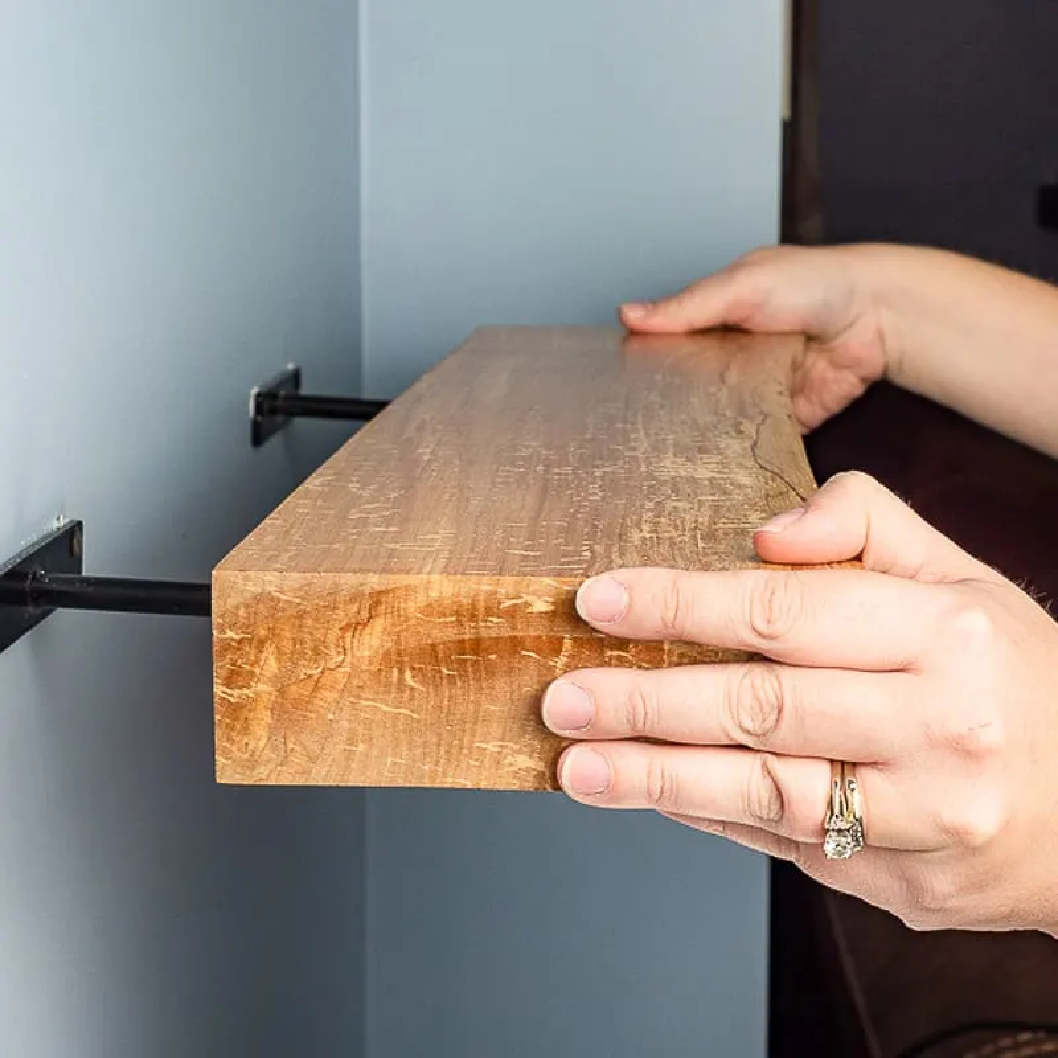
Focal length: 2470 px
From the image, estimate how long the gold ring near (844, 815) really is. (Unit: inches) Answer: Approximately 0.8 inches.
Estimate depth: the gold ring near (844, 815). (Unit: inches) Answer: Estimated at 20.4 inches.
